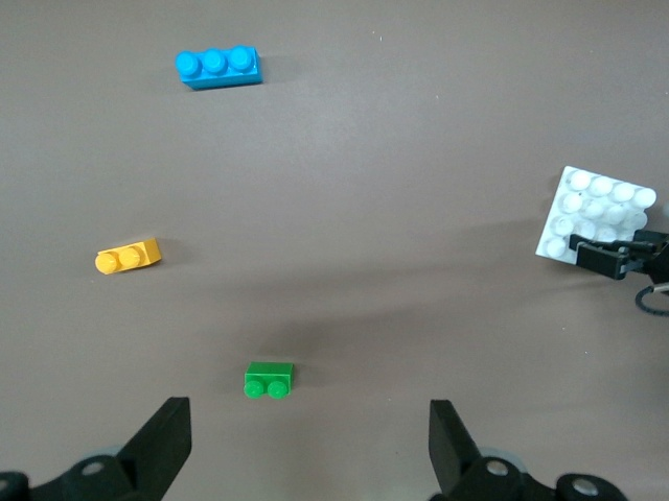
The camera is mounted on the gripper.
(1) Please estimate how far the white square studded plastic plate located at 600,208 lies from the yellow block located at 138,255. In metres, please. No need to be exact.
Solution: 0.61 metres
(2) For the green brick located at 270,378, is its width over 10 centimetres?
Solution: no
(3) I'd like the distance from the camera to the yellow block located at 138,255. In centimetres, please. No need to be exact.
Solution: 52 centimetres
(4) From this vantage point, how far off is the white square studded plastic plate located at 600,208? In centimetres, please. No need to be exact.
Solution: 54 centimetres
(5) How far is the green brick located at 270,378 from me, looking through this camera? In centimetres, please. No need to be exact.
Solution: 56 centimetres
